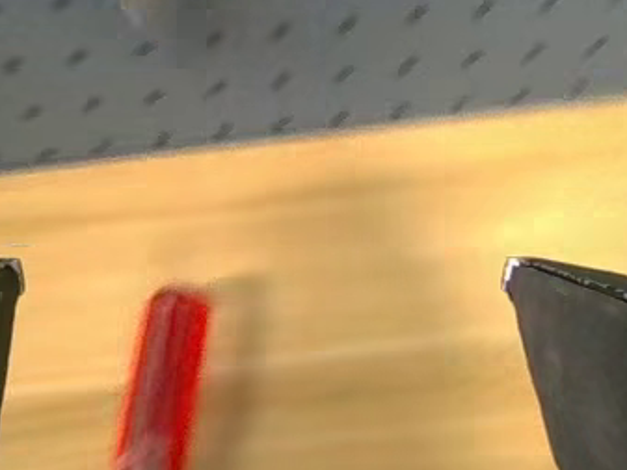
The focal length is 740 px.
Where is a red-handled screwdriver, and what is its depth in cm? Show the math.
Pixel: (153, 422)
Endpoints: (120, 424), (191, 435)
Apparent span = √((191 − 120)² + (435 − 424)²) = 72 px
True span ≈ 2.1 cm
Depth = focal length × true span ÷ apparent span = 740 × 2.1 ÷ 72 = 21.6 cm
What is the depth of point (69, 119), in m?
0.286
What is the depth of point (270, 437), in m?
0.213
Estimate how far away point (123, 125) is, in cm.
28.9
